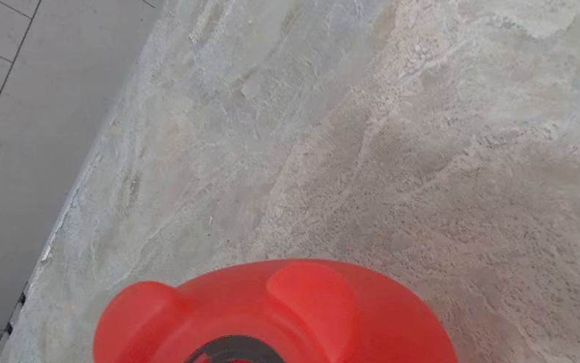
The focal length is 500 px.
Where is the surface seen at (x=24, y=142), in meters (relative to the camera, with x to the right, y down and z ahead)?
(-0.230, -0.028, 0.537)

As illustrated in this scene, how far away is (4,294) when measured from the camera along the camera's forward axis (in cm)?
57.8

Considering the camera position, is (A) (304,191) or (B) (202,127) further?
(B) (202,127)

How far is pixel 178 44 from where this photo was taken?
41.9 cm

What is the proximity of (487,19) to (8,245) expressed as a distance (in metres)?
0.506

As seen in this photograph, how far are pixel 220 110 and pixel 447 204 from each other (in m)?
0.189

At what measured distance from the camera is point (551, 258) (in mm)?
171

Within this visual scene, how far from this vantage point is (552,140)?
184 millimetres

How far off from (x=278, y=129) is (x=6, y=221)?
1.183 feet

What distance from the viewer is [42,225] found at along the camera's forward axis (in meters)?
0.569

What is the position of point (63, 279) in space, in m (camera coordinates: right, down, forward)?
(-0.171, 0.076, 0.447)

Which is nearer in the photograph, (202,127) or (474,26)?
(474,26)

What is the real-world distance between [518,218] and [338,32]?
15.5 cm

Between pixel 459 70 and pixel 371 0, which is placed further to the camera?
pixel 371 0

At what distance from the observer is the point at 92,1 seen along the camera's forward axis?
1.711 feet

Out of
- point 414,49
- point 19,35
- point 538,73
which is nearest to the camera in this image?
point 538,73

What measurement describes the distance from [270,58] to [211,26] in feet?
0.255

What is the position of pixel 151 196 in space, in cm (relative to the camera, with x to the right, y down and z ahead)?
(-9.1, 1.3, 38.6)

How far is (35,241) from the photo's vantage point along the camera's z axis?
57.2 centimetres

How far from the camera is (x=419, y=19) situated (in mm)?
254

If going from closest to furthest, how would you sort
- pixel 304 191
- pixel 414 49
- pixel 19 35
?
pixel 414 49 < pixel 304 191 < pixel 19 35

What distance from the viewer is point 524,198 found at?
0.186m

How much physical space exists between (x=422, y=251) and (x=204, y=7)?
268mm
